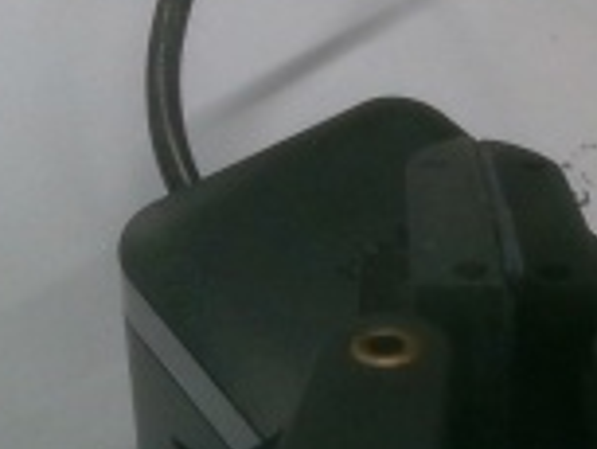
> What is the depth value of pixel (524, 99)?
Estimated at 235 millimetres.
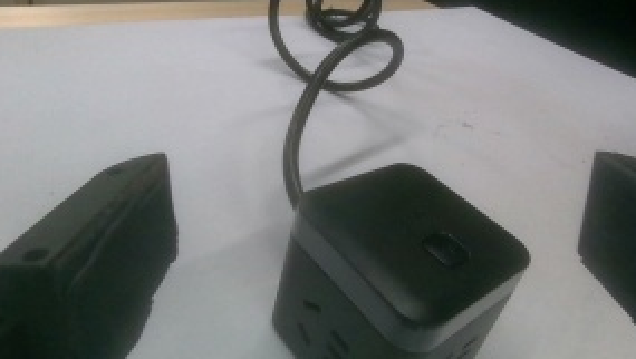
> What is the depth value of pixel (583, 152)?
Estimated at 357 millimetres.
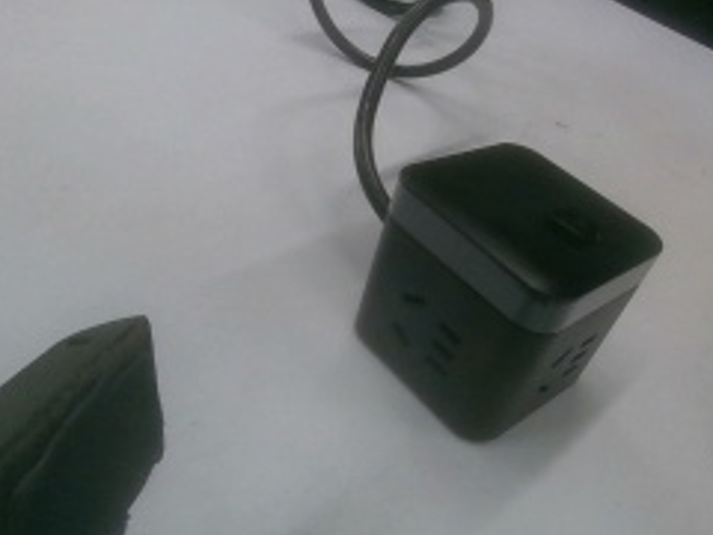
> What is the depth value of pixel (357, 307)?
Estimated at 215 millimetres.
